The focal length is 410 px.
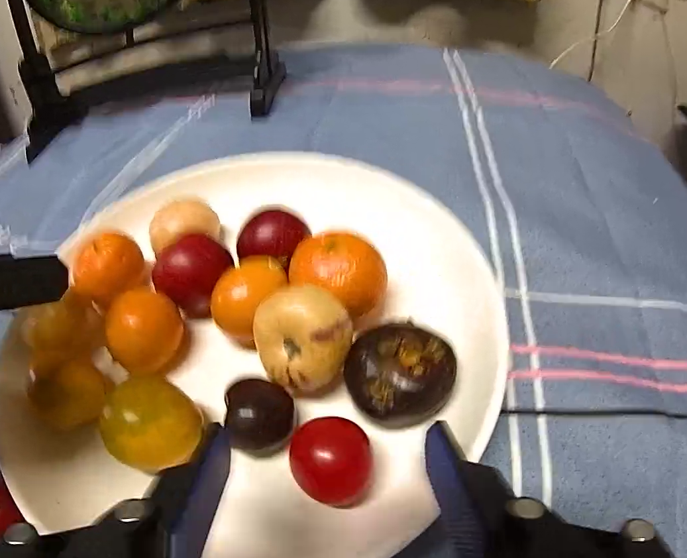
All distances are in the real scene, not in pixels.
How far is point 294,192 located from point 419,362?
0.15m

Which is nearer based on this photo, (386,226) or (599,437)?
(599,437)

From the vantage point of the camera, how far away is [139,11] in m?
0.37

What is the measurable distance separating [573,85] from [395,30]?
2.085 feet

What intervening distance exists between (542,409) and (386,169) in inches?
7.90

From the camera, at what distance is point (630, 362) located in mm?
165

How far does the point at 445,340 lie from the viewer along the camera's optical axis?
6.35 inches

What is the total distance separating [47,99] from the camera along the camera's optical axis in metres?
0.43

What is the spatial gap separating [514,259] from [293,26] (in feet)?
3.29

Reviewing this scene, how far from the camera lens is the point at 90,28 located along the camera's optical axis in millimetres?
374

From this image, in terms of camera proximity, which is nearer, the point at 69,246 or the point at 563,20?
the point at 69,246

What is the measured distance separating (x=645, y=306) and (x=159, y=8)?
545mm

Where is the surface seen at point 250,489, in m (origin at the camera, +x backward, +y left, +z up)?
(-0.142, 0.037, -0.082)

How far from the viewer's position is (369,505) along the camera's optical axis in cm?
13.0

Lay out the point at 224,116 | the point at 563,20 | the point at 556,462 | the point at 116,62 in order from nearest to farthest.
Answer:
the point at 556,462
the point at 224,116
the point at 563,20
the point at 116,62

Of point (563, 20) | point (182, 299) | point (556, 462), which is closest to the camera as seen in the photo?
point (556, 462)

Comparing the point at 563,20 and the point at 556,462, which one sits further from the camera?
the point at 563,20

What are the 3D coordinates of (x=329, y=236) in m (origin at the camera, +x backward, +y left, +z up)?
(-0.185, 0.006, 0.019)

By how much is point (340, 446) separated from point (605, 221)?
0.24 metres

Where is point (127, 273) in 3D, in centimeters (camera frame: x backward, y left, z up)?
(-20.1, 11.8, 0.6)

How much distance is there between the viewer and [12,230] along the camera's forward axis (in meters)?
0.29

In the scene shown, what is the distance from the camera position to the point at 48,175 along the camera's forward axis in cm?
36.6

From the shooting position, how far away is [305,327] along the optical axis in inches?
5.90
